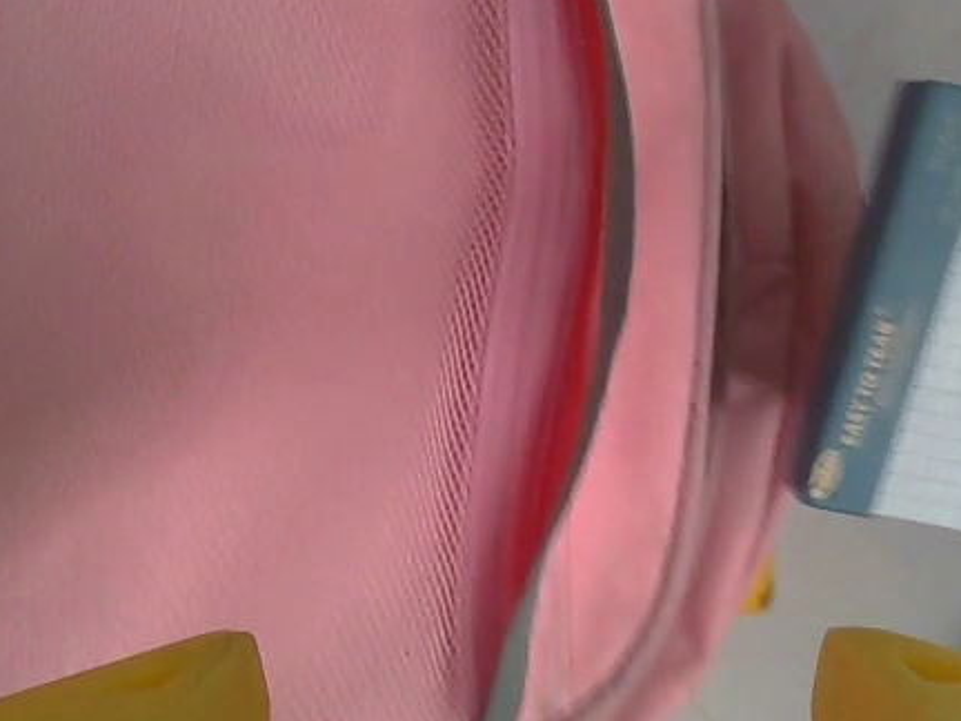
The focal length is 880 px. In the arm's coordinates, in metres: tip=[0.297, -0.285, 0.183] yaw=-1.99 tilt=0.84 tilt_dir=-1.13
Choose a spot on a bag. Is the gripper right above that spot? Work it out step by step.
Bag: pixel (214, 261)
Spot straight below the gripper: (293, 602)
Error right in the image ≈ -0.018 m
Error up in the image ≈ 0.057 m
Image right, in the arm's axes = (cos(yaw), sin(yaw)) = (cos(-1.99), sin(-1.99)) = (-0.407, -0.913)
Image up, in the arm's axes = (-sin(yaw), cos(yaw)) = (0.913, -0.407)
Move = error right × image right + error up × image up = -0.018 × (-0.407, -0.913) + 0.057 × (0.913, -0.407) = (0.059, -0.007) m
Goal = tip + move = (0.297, -0.285) + (0.059, -0.007) = (0.356, -0.292) m
Distance to move = √(0.059² + (-0.007)²) = 0.059 m
Lined up (within 0.02 m)? 0.059 ≥ 0.02, so no
